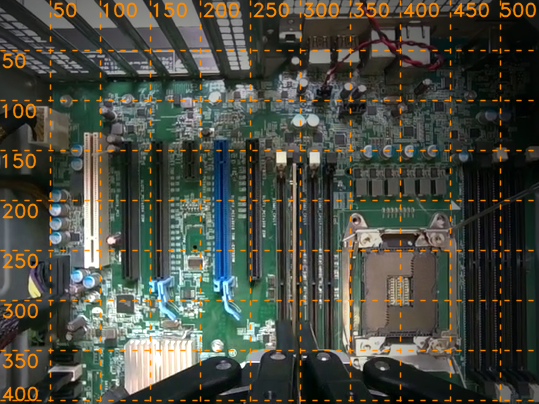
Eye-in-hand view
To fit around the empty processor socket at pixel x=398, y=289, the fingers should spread 4.9 centimetres.
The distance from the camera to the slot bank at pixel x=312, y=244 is 21.8 centimetres.
